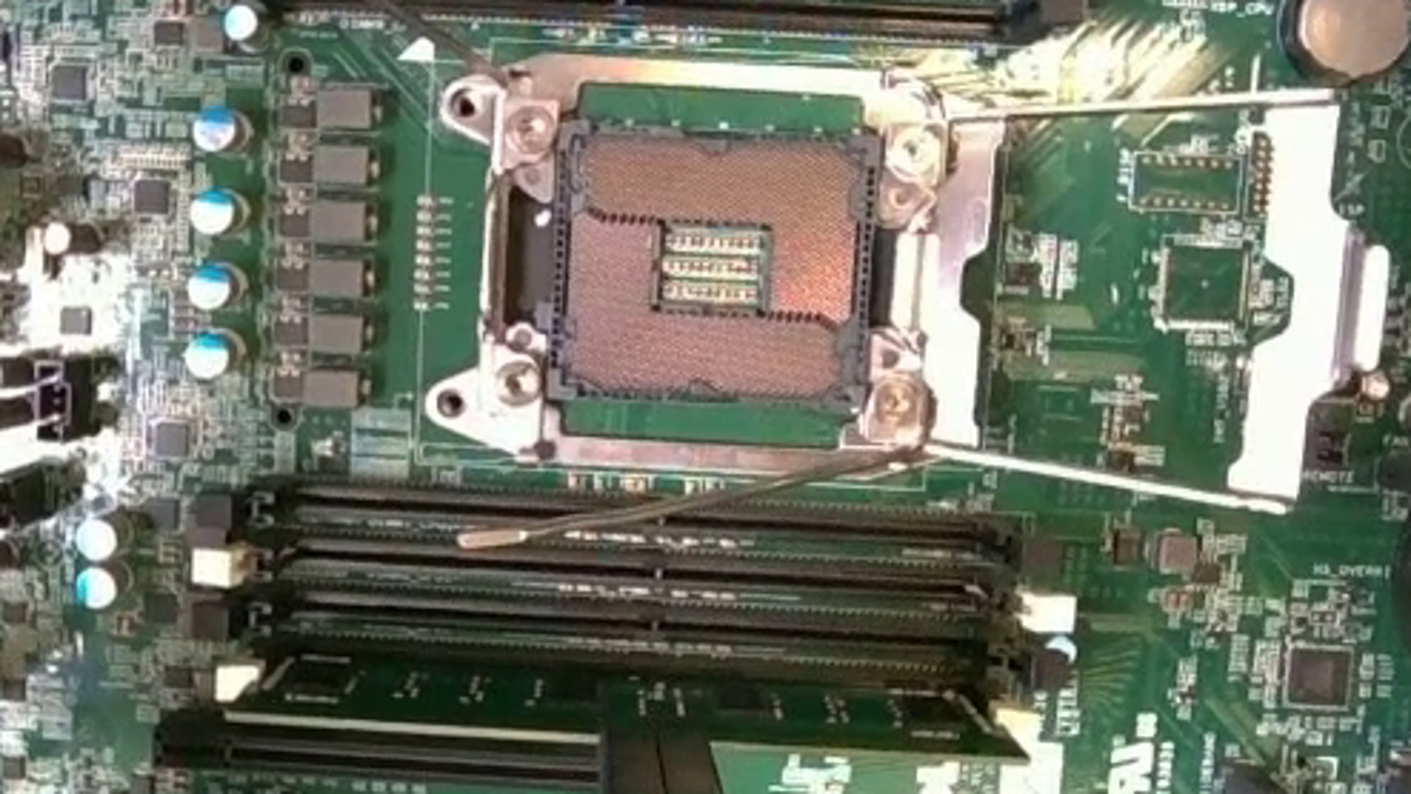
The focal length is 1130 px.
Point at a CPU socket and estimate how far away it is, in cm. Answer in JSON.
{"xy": [749, 264], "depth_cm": 21.0}
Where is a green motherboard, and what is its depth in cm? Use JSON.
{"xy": [1232, 641], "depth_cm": 21.3}
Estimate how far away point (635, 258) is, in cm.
20.9
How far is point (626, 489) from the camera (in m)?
0.214
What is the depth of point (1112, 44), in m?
0.205
